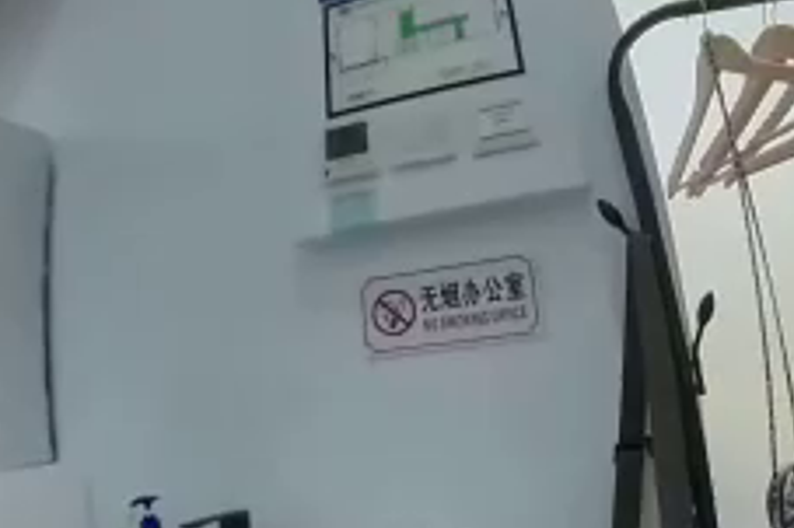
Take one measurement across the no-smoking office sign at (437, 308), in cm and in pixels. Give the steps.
True size ≈ 25.4 cm
Edge pixels: (361, 320), (537, 293)
Size in pixels = √((537 - 361)² + (320 - 293)²) = 178 px
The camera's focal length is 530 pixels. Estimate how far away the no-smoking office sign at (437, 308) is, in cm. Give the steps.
Depth = focal length × true size / size in pixels = 530 × 25.4 / 178 = 75.6 cm
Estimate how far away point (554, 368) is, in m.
0.683
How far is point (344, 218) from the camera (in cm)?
74.0
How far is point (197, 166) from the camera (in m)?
0.874
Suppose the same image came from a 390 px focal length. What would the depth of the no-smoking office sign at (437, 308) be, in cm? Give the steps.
Depth = focal length × true size / size in pixels = 390 × 25.4 / 178 = 55.7 cm
